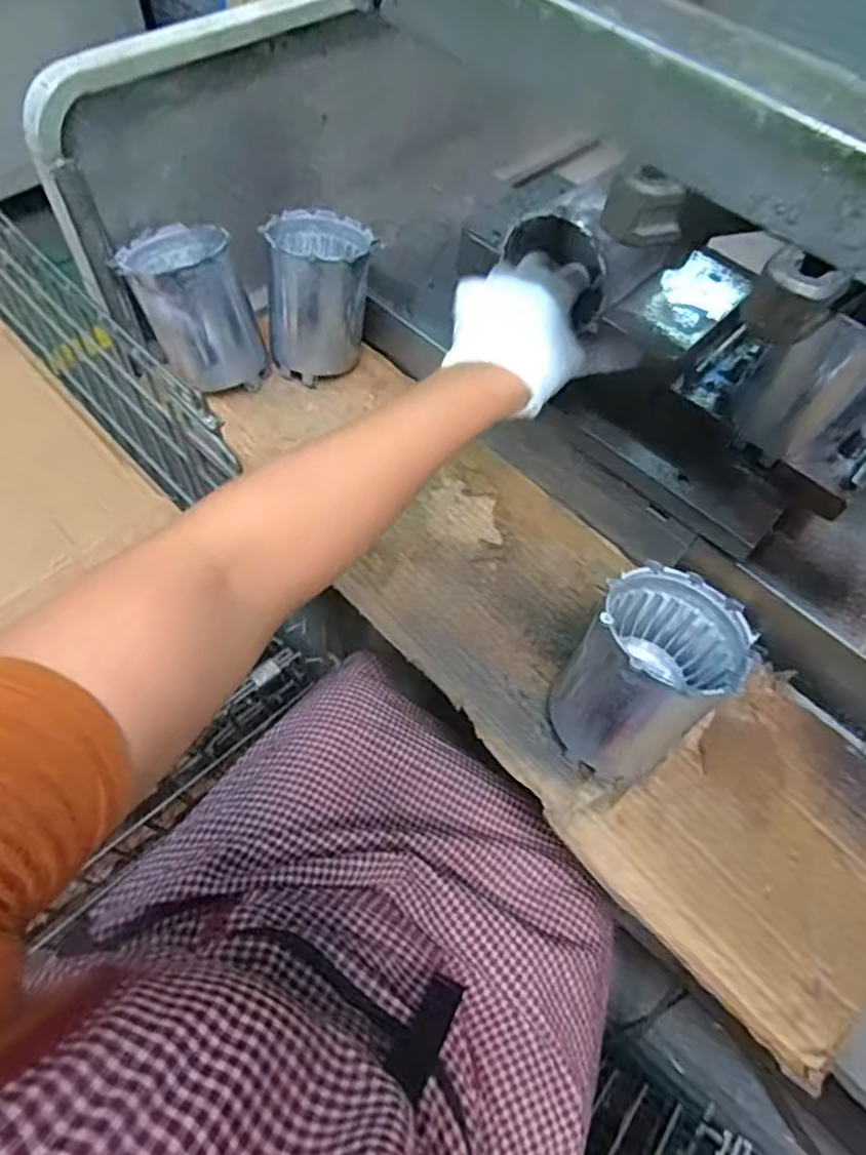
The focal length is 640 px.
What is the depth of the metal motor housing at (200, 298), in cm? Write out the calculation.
Endpoints: (160, 227), (218, 394)
True size ≈ 16.1 cm
Size in pixels = sqrt((218 - 160)^2 + (394 - 227)^2) = 177 px
Distance from the camera = focal length * true size / size in pixels = 640 * 16.1 / 177 = 58.2 cm
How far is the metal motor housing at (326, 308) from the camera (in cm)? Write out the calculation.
Endpoints: (297, 209), (313, 386)
True size ≈ 17.0 cm
Size in pixels = sqrt((313 - 297)^2 + (386 - 209)^2) = 178 px
Distance from the camera = focal length * true size / size in pixels = 640 * 17.0 / 178 = 61.1 cm
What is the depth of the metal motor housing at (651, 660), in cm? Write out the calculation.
Endpoints: (704, 581), (597, 777)
True size ≈ 15.3 cm
Size in pixels = sqrt((704 - 597)^2 + (777 - 581)^2) = 223 px
Distance from the camera = focal length * true size / size in pixels = 640 * 15.3 / 223 = 43.9 cm
